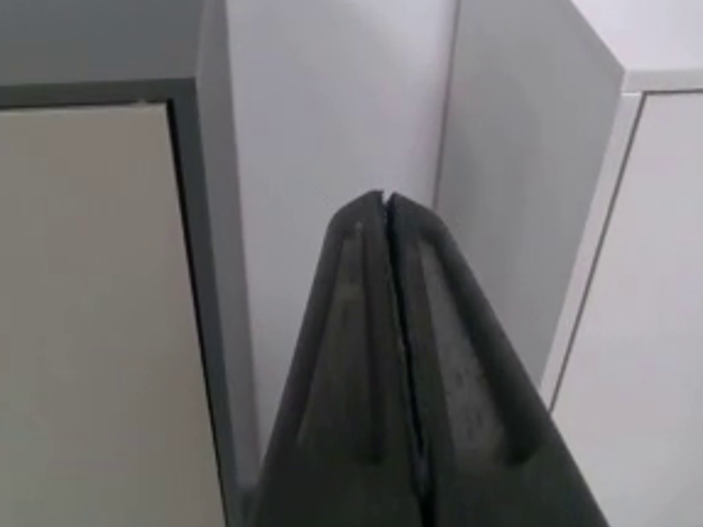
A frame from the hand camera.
Q: What is the depth value of pixel [104, 268]?
A: approx. 15.6 inches
Q: Pixel [18, 94] is it farther from camera than pixel [635, 398]?
A: no
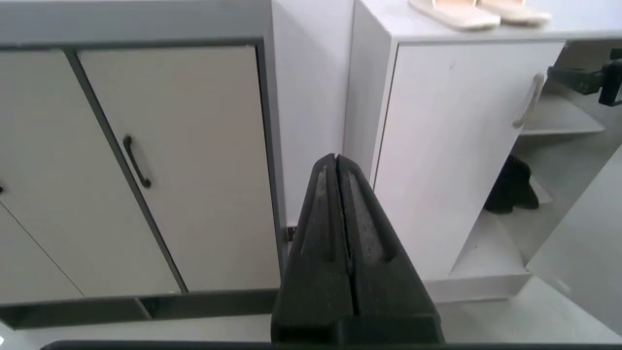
Q: What is the depth value of the pale floor at [486, 316]?
A: approx. 35.5 inches
Q: Pixel [107, 169] is it farther from camera than pixel [236, 54]?
A: yes
